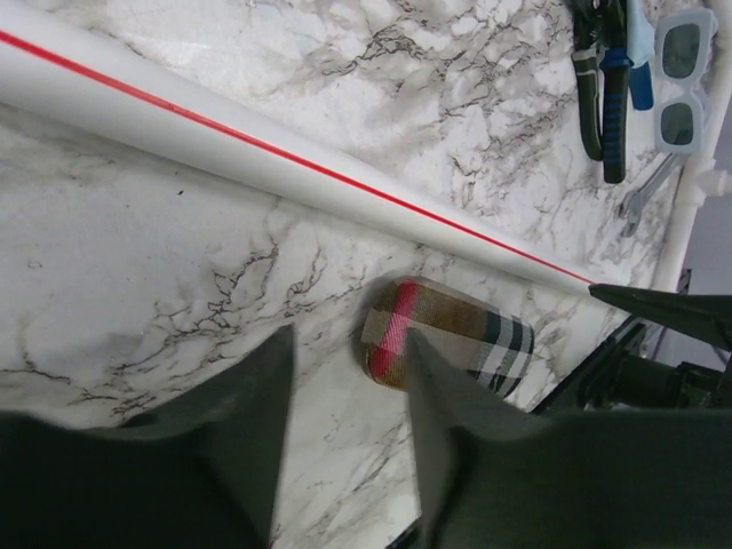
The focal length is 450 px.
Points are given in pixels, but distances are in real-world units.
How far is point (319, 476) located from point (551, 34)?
327 millimetres

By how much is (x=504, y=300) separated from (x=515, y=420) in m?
0.28

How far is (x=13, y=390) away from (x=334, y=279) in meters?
0.13

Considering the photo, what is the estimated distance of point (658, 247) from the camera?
611mm

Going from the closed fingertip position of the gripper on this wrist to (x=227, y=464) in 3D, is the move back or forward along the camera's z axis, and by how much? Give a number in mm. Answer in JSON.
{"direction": "back", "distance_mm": 76}

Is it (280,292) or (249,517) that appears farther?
(280,292)

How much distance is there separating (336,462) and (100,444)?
225mm

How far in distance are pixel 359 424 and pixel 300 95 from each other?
0.577 feet

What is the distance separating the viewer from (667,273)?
1.991ft

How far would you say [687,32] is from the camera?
433mm

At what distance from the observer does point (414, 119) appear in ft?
0.78

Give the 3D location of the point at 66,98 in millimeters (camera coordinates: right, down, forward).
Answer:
(-77, -46, 113)

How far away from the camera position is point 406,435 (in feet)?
0.95

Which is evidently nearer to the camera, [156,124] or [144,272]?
[156,124]

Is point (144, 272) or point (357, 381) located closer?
point (144, 272)

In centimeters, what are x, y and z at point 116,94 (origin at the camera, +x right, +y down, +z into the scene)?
(-6.7, -4.9, 11.8)

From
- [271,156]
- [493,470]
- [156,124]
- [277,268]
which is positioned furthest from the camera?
[277,268]

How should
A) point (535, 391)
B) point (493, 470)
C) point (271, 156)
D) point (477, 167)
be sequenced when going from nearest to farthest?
point (493, 470) < point (271, 156) < point (477, 167) < point (535, 391)

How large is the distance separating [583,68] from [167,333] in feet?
1.14

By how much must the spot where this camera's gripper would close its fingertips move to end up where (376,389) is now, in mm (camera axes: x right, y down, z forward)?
(11, 45, 111)

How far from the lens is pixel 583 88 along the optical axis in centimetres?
35.2

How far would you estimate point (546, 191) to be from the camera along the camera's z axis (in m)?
0.35

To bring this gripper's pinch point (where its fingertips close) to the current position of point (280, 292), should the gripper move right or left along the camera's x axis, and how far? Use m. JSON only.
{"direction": "left", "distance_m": 0.033}

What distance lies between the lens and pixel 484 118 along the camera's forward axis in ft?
0.91

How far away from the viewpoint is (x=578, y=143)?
14.81 inches

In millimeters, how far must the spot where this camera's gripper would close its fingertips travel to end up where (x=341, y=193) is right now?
61

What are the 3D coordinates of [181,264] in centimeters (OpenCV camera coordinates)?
(-7.1, -0.6, 16.7)
